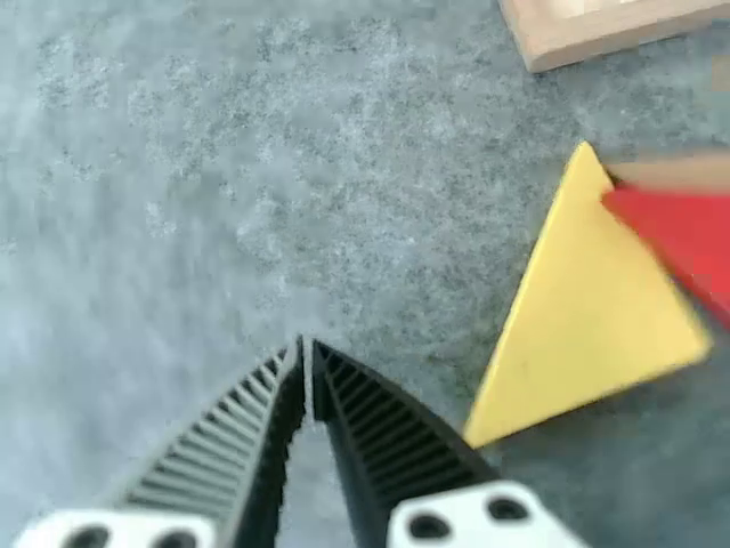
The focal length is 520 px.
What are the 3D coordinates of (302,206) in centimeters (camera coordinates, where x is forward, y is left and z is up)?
(14.8, 1.5, 1.8)

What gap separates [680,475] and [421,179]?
0.094 meters

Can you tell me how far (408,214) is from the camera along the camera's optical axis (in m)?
0.139

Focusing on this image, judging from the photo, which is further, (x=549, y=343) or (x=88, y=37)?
(x=88, y=37)

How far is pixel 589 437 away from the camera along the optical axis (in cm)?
12.4

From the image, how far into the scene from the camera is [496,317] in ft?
0.424

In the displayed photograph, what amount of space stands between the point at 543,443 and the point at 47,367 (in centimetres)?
14.6

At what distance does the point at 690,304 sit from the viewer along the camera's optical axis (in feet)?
0.386

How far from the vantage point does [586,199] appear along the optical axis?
0.127 m

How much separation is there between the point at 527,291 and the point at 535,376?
20 mm

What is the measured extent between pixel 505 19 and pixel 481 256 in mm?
65

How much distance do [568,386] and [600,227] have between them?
0.038 meters

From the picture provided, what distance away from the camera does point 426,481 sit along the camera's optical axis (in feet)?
0.263

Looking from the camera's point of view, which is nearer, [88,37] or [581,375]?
[581,375]

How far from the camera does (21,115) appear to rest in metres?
0.177

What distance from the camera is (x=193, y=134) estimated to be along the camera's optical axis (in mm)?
160

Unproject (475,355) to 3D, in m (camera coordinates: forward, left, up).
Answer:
(0.129, -0.030, -0.022)

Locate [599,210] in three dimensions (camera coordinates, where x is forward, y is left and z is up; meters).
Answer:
(0.126, -0.059, 0.014)

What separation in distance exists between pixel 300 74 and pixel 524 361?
0.336 feet

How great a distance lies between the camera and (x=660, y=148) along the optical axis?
12.9 centimetres

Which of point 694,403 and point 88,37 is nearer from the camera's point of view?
point 694,403
